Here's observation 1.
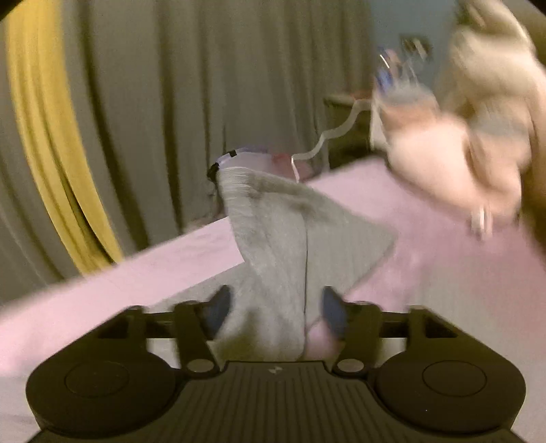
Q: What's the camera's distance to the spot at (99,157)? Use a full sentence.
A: From where the picture was taken, the spot at (99,157) is about 70.1 cm away.
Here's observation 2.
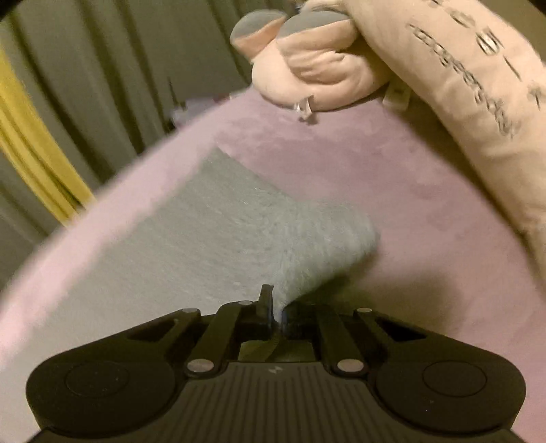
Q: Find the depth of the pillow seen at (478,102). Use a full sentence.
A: The pillow seen at (478,102) appears at a camera distance of 12.8 cm.
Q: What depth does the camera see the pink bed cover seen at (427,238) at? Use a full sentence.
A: The camera is separated from the pink bed cover seen at (427,238) by 18.2 cm.
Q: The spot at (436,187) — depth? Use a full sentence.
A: The spot at (436,187) lies at roughly 20.8 cm from the camera.
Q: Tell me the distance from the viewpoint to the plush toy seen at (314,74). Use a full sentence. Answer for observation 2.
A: The plush toy seen at (314,74) appears at a camera distance of 27.3 cm.
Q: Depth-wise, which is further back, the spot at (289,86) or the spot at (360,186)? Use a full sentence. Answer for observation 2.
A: Ranking the spot at (289,86) and the spot at (360,186) by depth, the farther comes out as the spot at (289,86).
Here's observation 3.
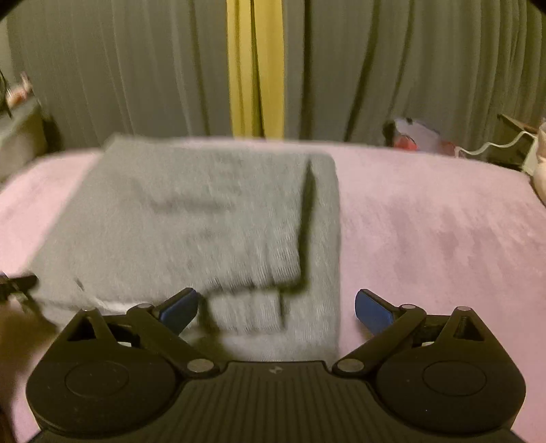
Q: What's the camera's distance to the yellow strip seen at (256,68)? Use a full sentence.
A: Relative to the camera, the yellow strip seen at (256,68) sits at a depth of 87.2 cm.
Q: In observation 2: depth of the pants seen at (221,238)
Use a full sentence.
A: The pants seen at (221,238) lie at roughly 23.3 cm from the camera.
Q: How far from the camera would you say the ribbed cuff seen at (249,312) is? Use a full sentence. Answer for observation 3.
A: Seen from the camera, the ribbed cuff seen at (249,312) lies at a depth of 15.2 cm.
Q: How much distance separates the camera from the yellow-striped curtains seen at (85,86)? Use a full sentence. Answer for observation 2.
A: The yellow-striped curtains seen at (85,86) appear at a camera distance of 67.8 cm.
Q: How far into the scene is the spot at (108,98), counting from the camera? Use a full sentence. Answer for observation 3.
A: The distance from the camera to the spot at (108,98) is 92.2 cm.
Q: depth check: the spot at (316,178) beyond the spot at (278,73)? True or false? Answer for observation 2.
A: False
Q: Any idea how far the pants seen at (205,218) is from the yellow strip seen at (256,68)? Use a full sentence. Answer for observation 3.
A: The yellow strip seen at (256,68) lies at a distance from the pants seen at (205,218) of about 94.2 cm.
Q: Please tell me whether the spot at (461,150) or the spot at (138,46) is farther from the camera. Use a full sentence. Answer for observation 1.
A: As for the spot at (461,150) and the spot at (138,46), the farther away is the spot at (138,46).
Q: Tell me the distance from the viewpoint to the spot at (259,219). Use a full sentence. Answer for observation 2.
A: The image puts the spot at (259,219) at a depth of 23.2 cm.
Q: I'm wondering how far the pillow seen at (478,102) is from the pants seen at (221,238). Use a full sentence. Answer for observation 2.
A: The real-world distance between the pants seen at (221,238) and the pillow seen at (478,102) is approximately 25.1 cm.
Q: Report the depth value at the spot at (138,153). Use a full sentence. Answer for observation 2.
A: Measured from the camera, the spot at (138,153) is 103.5 cm away.
